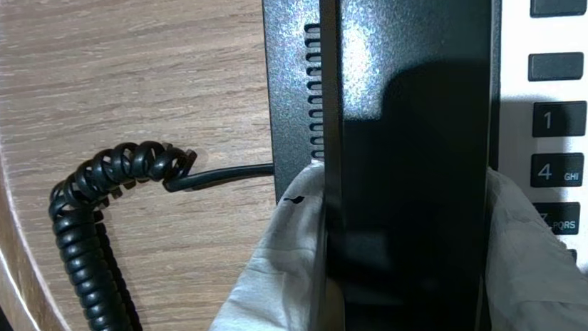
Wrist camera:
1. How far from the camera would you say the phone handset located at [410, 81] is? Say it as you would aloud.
Eleven centimetres.
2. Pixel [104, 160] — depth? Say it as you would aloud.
Nineteen centimetres.
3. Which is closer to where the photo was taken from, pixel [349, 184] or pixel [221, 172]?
Pixel [349, 184].
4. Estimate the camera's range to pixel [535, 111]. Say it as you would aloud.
Twelve centimetres.
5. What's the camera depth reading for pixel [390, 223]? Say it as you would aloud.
Eleven centimetres.
